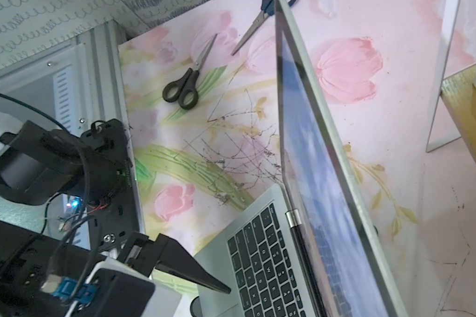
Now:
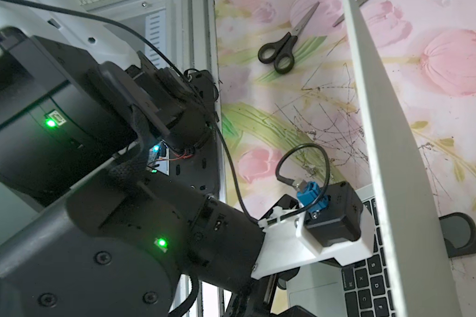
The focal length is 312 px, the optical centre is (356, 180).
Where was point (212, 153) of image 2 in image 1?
[128, 198]
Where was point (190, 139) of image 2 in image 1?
[104, 190]
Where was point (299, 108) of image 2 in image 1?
[207, 140]
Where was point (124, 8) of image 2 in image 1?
[30, 71]
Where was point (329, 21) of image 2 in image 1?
[227, 50]
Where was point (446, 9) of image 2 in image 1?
[333, 21]
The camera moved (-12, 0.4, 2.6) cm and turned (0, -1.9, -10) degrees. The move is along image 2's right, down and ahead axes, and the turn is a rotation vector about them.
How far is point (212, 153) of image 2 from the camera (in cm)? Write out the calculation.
Match in image 1: (128, 198)
Lens distortion: small
Corrected for the turn = (128, 198) rotated by (0, 1.9, 10) degrees = (144, 160)
Shift in x = 144 − 212 = -68 px
Pixels from centre = 144 − 356 = -212 px
Depth = (focal length × move right − pixels from centre × move ahead) / shift = (312 × (-12) − (-212) × 2.6) / (-68) = (-3744 − (-551.2)) / (-68) = -3192.8 / (-68) = 47.0 cm
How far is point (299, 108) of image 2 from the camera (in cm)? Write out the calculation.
Match in image 1: (207, 140)
Lens distortion: small, but non-square pixels can throw off triangulation
Depth by eye ≈ 47.9 cm
